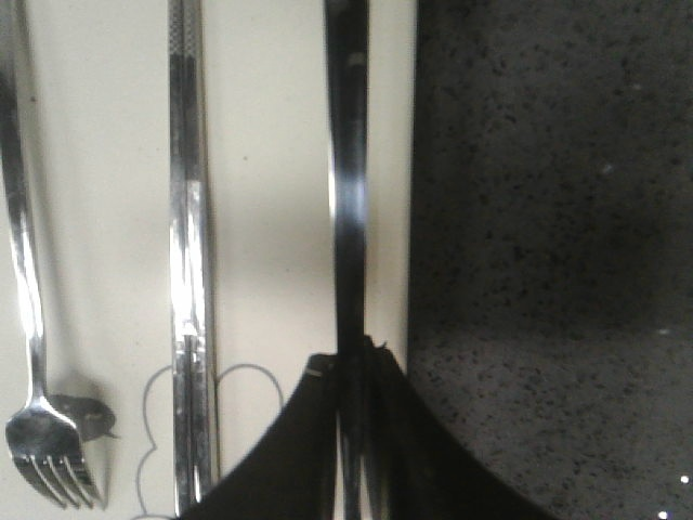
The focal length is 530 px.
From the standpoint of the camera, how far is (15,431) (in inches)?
6.63

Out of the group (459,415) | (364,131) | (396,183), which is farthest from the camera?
(459,415)

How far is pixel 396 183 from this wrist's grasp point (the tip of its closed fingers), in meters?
0.06

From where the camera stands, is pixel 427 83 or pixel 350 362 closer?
pixel 350 362

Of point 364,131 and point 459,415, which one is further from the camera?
point 459,415

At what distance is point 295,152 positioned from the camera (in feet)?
0.53

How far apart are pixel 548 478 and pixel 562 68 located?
13.1 centimetres

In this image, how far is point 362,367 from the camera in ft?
0.37

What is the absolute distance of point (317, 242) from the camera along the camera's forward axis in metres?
0.17

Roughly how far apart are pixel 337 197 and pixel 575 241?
0.291ft

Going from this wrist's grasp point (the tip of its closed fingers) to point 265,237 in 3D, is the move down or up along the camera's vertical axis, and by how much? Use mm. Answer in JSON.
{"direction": "up", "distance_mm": 35}

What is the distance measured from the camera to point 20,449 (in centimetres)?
17.0

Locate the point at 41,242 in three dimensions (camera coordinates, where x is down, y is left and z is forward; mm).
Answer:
(-2, 95, 169)

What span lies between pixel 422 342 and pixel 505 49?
92 mm

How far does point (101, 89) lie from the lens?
0.16 meters

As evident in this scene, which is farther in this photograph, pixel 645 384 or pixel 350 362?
pixel 645 384

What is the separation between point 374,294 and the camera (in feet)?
0.55

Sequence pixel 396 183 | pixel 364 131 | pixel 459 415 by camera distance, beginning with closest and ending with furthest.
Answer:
1. pixel 364 131
2. pixel 396 183
3. pixel 459 415

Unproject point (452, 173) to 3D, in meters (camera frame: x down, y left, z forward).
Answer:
(-0.022, -0.033, 0.161)

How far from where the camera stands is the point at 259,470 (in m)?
0.07

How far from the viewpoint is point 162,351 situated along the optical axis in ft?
0.57

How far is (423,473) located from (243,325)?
11.1cm

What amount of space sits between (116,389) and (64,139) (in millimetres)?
82

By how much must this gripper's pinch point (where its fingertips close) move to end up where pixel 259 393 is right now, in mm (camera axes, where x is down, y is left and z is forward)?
(16, 31, 60)

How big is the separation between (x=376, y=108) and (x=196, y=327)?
8.9 cm

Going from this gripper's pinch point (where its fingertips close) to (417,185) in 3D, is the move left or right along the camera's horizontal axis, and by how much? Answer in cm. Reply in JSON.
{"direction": "right", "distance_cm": 2.0}

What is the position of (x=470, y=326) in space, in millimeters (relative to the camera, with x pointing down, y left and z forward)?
(25, -41, 171)
